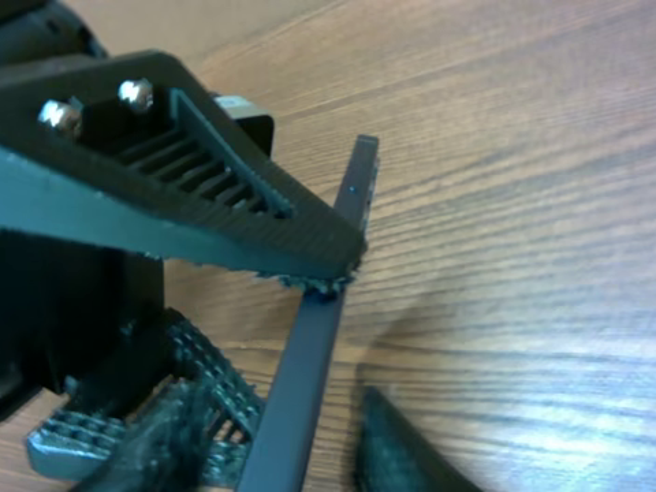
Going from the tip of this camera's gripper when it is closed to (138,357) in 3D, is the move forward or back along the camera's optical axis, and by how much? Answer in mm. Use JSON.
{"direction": "forward", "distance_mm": 59}

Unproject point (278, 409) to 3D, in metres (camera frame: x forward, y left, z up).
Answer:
(0.070, 0.008, -0.026)

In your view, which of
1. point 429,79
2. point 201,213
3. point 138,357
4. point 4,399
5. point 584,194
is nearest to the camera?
point 201,213

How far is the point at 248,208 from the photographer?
88 millimetres

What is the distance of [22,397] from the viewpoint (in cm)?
12.9

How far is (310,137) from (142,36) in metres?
0.30

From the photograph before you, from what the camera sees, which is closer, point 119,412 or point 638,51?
point 119,412

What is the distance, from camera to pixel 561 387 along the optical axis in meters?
0.21

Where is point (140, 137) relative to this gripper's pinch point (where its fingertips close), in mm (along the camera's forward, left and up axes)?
(1, 33, 59)

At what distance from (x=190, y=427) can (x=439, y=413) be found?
0.580 ft

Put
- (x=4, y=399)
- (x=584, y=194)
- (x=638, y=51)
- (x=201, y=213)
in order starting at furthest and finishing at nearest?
(x=638, y=51)
(x=584, y=194)
(x=4, y=399)
(x=201, y=213)

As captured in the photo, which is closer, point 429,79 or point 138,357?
point 138,357

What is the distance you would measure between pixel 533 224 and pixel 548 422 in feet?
0.34

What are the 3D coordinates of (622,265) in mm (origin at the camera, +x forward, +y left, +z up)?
(225, -140, -9)

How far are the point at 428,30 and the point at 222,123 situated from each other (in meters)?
0.33

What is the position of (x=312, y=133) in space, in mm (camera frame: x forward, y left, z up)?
(374, 14, 95)

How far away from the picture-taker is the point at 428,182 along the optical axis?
0.30 meters

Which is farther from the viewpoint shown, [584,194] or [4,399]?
[584,194]

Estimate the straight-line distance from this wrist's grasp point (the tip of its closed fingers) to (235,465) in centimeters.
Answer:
4.7

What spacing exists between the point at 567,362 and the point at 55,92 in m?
0.23

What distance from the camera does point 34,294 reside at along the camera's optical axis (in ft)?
0.36

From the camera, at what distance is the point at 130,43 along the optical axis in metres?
0.53

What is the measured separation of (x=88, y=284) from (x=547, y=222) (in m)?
0.23

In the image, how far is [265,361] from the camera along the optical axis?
0.916 ft

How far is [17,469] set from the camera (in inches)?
12.62

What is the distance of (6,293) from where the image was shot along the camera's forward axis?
3.97 inches

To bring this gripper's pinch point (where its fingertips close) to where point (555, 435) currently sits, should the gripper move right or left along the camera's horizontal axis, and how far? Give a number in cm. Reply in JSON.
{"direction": "right", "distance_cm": 10.7}
